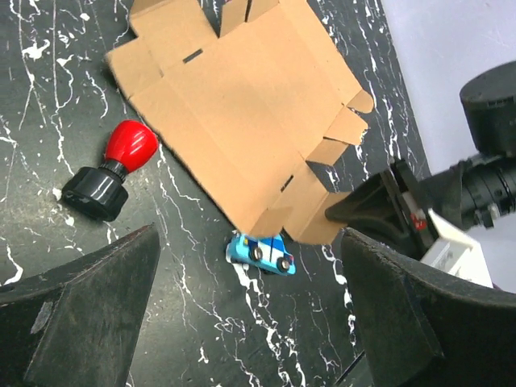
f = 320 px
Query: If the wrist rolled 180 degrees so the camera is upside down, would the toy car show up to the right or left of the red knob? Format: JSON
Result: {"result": "left"}
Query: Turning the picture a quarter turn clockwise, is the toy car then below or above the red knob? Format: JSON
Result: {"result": "below"}
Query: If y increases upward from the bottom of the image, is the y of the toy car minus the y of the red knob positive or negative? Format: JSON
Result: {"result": "negative"}
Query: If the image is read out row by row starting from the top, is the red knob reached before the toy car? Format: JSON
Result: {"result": "yes"}
